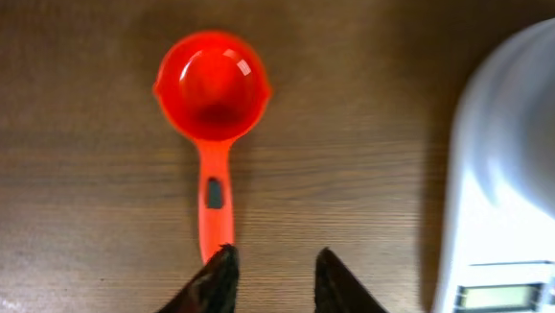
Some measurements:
<question>distance camera the spot at pixel column 317, row 49
A. 16.6 in
B. 3.7 in
C. 7.9 in</question>
<answer>C</answer>
<question>Under 20 in from the camera, the spot at pixel column 508, row 9?
A. Yes
B. No</question>
<answer>A</answer>
<question>I need to know: is the spot at pixel column 256, row 262 over 6.7 in from the camera?
A. Yes
B. No</question>
<answer>A</answer>
<question>Depth to the spot at pixel column 286, row 277, please.
A. 8.6 in
B. 18.5 in</question>
<answer>A</answer>
<question>Find the distance between the spot at pixel column 24, row 105 and the camera.
A. 3.9 in
B. 2.1 in
C. 7.4 in</question>
<answer>C</answer>
<question>Distance of the spot at pixel column 406, row 84 relative to the spot at pixel column 256, row 262?
A. 6.2 in
B. 17.7 in
C. 10.5 in
D. 29.7 in</question>
<answer>A</answer>
<question>How far apart are the spot at pixel column 24, row 105 and the spot at pixel column 286, row 277 in real space, point to point?
A. 7.8 in
B. 4.8 in</question>
<answer>A</answer>
